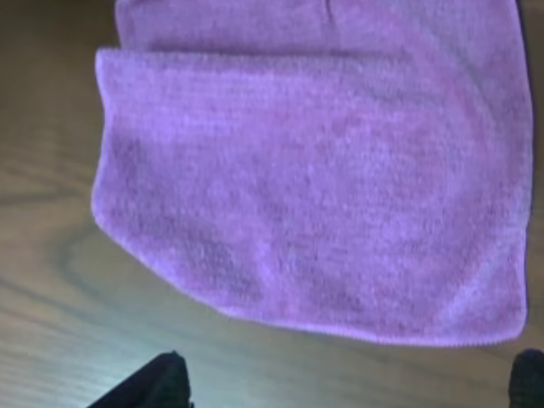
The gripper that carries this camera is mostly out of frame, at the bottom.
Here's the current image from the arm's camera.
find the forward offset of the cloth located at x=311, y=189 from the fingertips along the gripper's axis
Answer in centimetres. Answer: 26.0 cm
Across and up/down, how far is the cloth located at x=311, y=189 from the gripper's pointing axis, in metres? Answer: 0.022 m to the left, 0.077 m down
